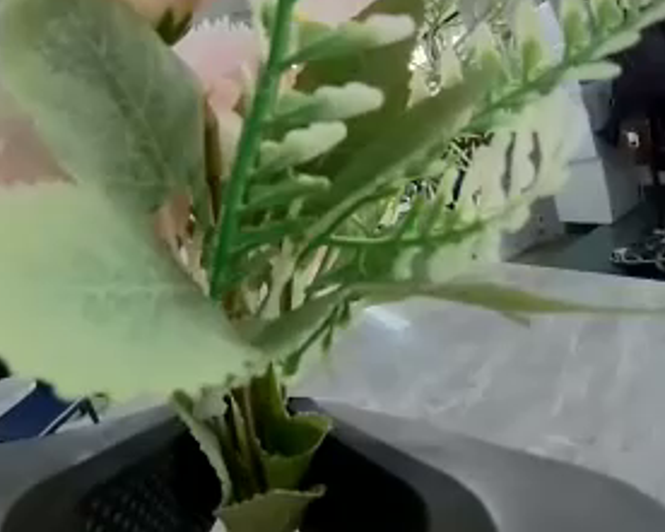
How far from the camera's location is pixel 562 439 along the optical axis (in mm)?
254

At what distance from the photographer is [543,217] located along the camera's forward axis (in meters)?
2.936

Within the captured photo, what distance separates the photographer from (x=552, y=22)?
2173 mm

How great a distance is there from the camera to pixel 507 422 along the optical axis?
0.958 ft

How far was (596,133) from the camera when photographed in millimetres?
2243

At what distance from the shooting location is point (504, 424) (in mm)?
290

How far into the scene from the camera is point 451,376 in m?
0.379

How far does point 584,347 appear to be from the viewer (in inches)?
13.45

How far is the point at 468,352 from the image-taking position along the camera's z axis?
40.9cm
